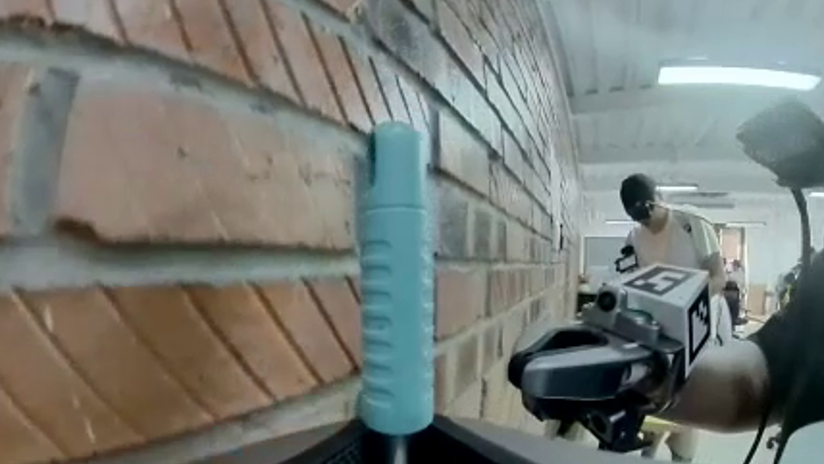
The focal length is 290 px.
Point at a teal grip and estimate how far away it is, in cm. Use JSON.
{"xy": [399, 287], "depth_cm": 9.3}
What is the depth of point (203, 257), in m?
0.080
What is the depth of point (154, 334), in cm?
6.8
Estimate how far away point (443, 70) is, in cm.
20.6
